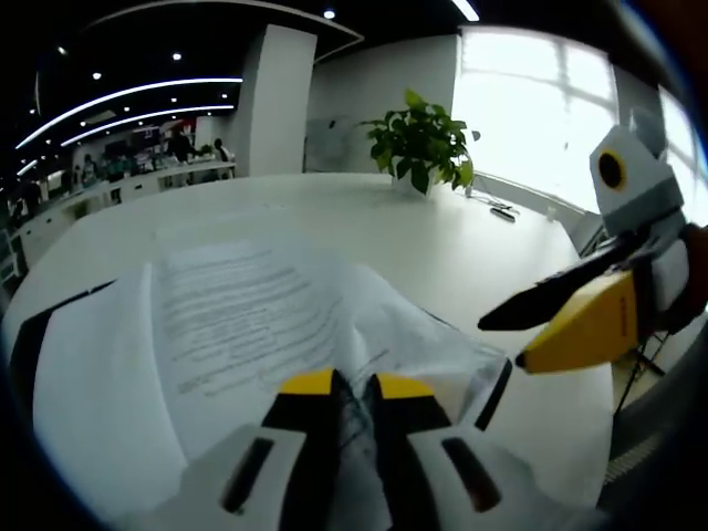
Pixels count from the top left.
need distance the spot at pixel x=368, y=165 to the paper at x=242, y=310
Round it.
Close to 116in.

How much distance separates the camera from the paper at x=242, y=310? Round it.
Approximately 6in.

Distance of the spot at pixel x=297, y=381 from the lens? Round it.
The camera is 4in from the spot at pixel x=297, y=381.

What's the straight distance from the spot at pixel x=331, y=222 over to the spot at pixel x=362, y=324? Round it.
Looks like 10in.

